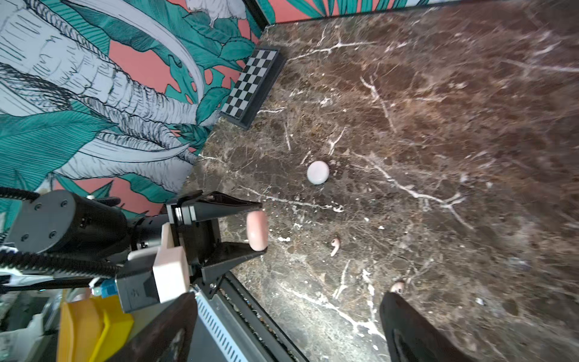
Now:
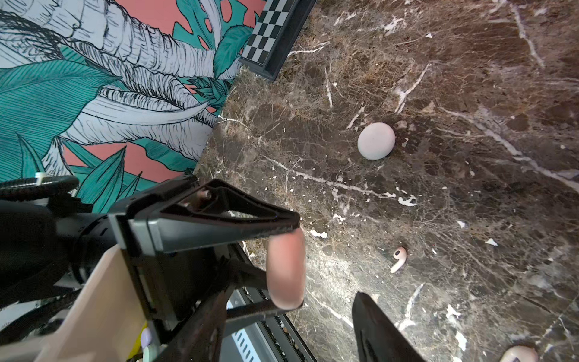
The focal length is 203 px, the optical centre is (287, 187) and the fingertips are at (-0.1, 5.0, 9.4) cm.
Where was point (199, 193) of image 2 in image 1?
[208, 196]
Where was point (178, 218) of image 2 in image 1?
[204, 203]
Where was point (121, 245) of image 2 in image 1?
[171, 221]
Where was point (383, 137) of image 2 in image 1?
[322, 170]
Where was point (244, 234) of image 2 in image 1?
[236, 211]
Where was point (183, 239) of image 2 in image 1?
[206, 214]
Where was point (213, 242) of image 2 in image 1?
[221, 215]
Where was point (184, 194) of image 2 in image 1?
[201, 196]
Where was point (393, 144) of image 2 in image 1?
[328, 174]
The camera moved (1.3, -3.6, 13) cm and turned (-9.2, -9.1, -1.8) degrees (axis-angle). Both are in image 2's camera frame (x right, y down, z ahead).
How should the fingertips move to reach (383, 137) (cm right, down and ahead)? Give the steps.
Same point in image 1: (322, 170)
Lens distortion: small
Without the rotation = (322, 170) rotated by (9.2, 9.1, 1.8) degrees = (359, 137)
Parallax in x = 359 - 383 = -24 px
Pixels from centre = 359 - 287 = 72 px
Depth = (focal length * move right - pixels from centre * move ahead) / parallax = (203 * 1.3 - 72 * 13) / (-24) = (263.9 - 936) / (-24) = -672.1 / (-24) = 28.0 cm
Right of the camera ~ 13.3 cm
Down from the camera ~ -6.5 cm
Offset = (right, down, depth) - fingertips = (13.3, -6.5, 28.0) - (-0.1, 5.0, 9.4) = (13.4, -11.5, 18.6) cm
Between the fingers? no
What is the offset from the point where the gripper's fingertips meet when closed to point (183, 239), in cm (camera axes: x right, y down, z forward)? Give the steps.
Same point in image 1: (206, 214)
Lens distortion: small
Without the rotation = (206, 214) rotated by (9.2, 9.1, 1.8) degrees = (242, 179)
Parallax in y = 179 - 239 = -60 px
Pixels from centre = 179 - 187 = -8 px
Depth = (focal length * move down - pixels from centre * move ahead) / parallax = (203 * (-3.6) - (-8) * 13) / (-60) = (-730.8 - (-104)) / (-60) = -626.8 / (-60) = 10.4 cm
Right of the camera ~ -5.3 cm
Down from the camera ~ 2.5 cm
Offset = (right, down, depth) - fingertips = (-5.3, 2.5, 10.4) - (-0.1, 5.0, 9.4) = (-5.2, -2.5, 1.0) cm
Between the fingers? no
